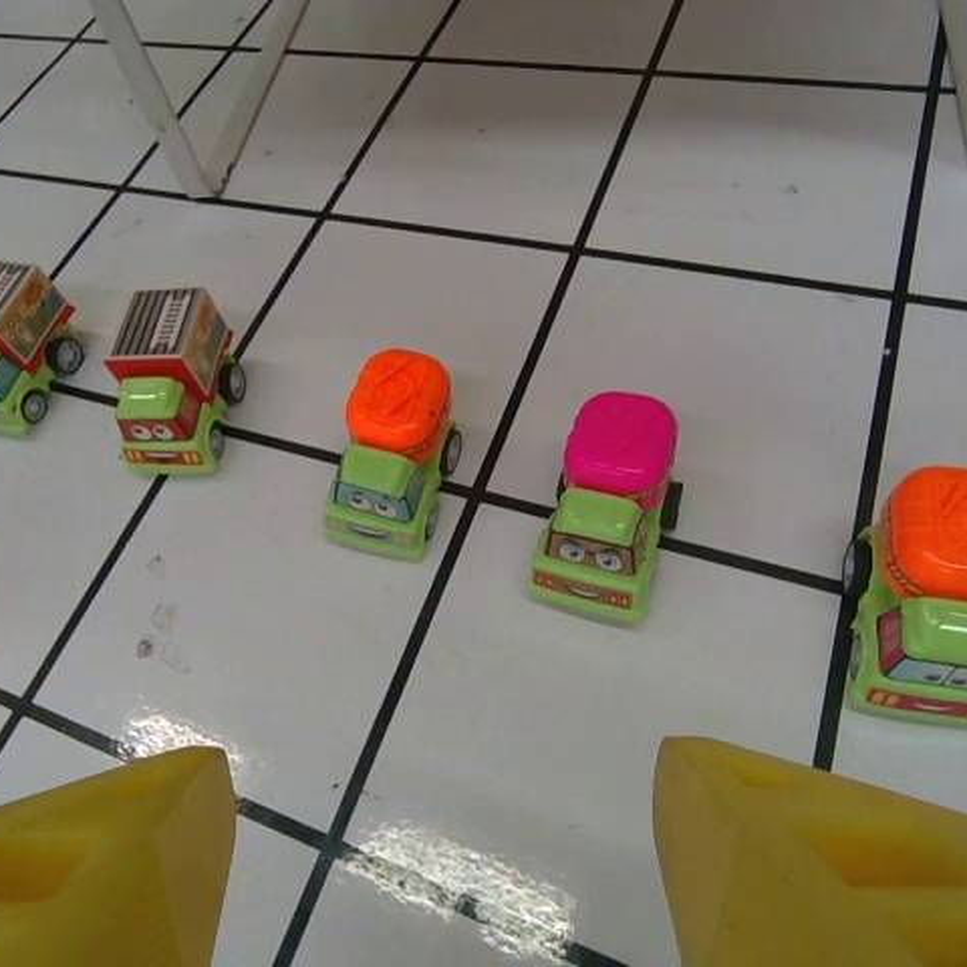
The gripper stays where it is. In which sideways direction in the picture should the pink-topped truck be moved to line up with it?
Left.
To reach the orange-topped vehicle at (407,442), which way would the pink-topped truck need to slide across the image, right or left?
Left.
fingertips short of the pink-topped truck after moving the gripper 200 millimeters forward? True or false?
False.
